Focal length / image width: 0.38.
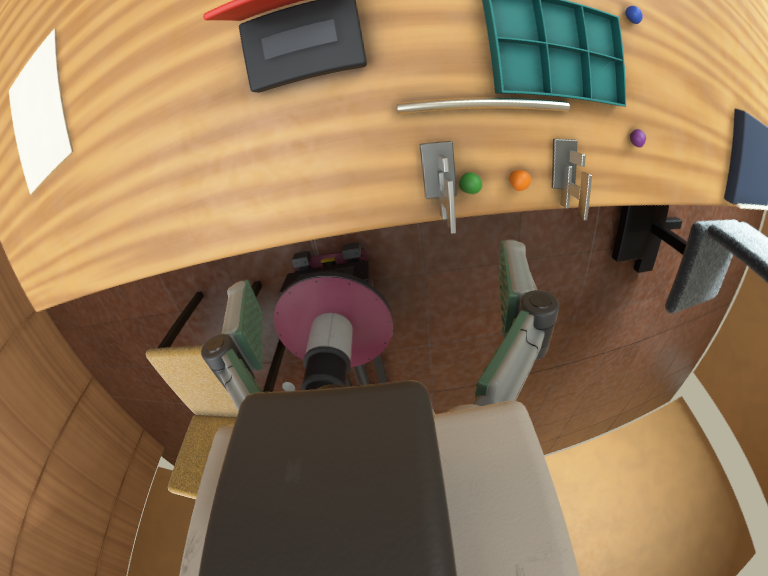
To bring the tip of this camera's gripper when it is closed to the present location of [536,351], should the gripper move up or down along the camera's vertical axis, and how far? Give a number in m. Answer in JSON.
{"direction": "down", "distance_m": 0.028}

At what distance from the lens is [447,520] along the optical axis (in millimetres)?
26

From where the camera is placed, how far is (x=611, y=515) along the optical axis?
6.116ft

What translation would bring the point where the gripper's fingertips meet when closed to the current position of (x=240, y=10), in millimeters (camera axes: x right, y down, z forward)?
(-118, -234, -7)

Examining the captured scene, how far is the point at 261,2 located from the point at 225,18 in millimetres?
40

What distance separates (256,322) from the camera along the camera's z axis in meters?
0.145

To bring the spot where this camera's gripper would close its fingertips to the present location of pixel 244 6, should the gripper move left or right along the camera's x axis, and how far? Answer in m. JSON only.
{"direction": "left", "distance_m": 0.109}

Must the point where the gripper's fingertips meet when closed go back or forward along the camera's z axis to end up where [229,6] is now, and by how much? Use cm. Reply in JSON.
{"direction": "back", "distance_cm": 2.5}

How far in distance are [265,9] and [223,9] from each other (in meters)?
0.072

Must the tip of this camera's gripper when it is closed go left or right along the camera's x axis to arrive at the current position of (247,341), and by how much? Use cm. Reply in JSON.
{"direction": "left", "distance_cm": 5.5}

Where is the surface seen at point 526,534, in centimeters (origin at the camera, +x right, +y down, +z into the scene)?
(2.4, 4.2, 3.3)

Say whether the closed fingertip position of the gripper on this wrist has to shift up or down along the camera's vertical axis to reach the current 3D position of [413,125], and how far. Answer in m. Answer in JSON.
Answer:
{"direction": "up", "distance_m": 0.182}

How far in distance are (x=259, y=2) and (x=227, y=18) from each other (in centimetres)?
4.2

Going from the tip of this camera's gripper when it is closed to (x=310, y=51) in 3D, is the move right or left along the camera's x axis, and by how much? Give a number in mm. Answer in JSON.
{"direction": "left", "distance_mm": 70}

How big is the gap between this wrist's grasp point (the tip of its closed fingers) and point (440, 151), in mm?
233

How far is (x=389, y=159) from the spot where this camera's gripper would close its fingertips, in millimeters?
224

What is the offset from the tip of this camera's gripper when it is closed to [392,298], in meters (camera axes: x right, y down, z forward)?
(0.045, 0.054, 1.218)

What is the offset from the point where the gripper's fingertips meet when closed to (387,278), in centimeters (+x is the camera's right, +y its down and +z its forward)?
(2.1, -3.7, 115.6)

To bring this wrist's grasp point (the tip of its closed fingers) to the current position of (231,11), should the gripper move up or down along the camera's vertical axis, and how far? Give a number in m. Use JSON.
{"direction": "up", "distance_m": 0.224}

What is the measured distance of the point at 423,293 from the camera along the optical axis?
1.366 m
